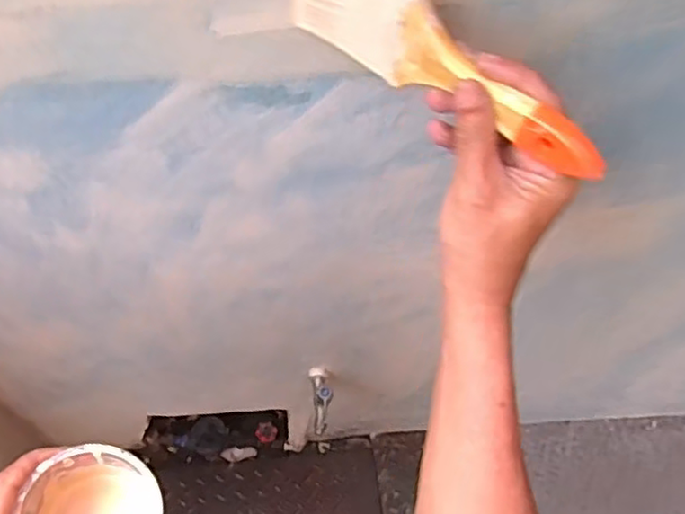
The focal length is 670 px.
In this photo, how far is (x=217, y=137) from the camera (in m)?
0.549

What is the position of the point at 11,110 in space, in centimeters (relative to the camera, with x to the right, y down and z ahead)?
(-24.6, -10.4, 48.8)

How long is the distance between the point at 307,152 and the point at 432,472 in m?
0.286

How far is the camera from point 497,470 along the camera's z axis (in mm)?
401

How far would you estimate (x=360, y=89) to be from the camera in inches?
20.57

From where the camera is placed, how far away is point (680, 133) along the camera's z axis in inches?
24.44

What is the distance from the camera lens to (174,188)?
60.1 centimetres

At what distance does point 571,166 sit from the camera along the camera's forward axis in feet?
1.209

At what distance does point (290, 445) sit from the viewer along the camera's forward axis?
4.741 ft

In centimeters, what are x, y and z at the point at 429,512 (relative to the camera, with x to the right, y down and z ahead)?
(5.4, 16.7, 41.9)

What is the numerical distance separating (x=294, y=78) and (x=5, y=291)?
1.441 feet

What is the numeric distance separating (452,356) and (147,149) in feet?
0.994

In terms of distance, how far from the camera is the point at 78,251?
675mm

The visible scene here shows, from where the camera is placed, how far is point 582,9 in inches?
19.38

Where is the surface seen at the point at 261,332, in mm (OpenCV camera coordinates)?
(-120, 114, 935)

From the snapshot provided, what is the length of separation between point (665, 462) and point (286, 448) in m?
0.848

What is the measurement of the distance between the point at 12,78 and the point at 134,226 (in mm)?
209

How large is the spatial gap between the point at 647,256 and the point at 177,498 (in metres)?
1.045
